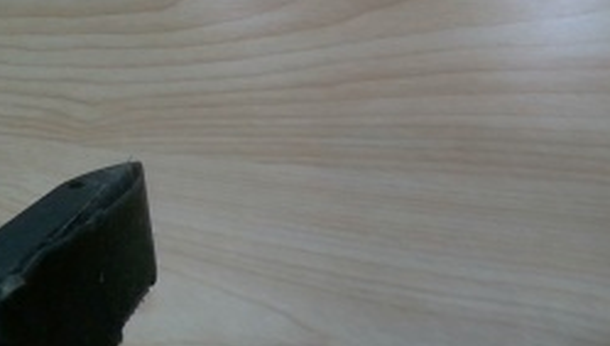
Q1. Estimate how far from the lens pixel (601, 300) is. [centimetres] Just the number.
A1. 11.6

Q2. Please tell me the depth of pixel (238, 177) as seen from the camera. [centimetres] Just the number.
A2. 16.6

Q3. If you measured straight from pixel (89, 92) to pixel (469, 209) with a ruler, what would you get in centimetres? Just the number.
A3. 14.9

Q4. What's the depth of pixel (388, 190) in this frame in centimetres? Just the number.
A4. 14.9

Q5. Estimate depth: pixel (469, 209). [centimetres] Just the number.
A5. 13.9

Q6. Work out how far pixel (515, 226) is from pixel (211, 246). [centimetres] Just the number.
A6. 8.3

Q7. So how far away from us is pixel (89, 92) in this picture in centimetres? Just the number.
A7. 21.0

